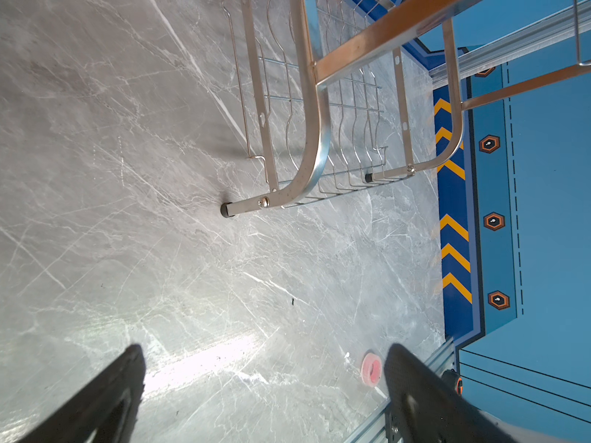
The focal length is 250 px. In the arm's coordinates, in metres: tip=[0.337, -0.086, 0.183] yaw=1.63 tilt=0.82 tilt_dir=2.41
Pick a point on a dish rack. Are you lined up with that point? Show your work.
Dish rack: pixel (314, 88)
Going straight down, the gripper lands at: (150, 289)
Error right in the image ≈ 0.054 m
Error up in the image ≈ 0.130 m
Image right, in the arm's axes = (cos(yaw), sin(yaw)) = (cos(1.63), sin(1.63)) = (-0.059, 0.998)
Image up, in the arm's axes = (-sin(yaw), cos(yaw)) = (-0.998, -0.059)
Move = error right × image right + error up × image up = 0.054 × (-0.059, 0.998) + 0.130 × (-0.998, -0.059) = (-0.133, 0.046) m
Target = tip + move = (0.337, -0.086) + (-0.133, 0.046) = (0.204, -0.040) m
Distance to move = √((-0.133)² + 0.046²) = 0.141 m
Lined up (within 0.02 m)? 0.141 ≥ 0.02, so no
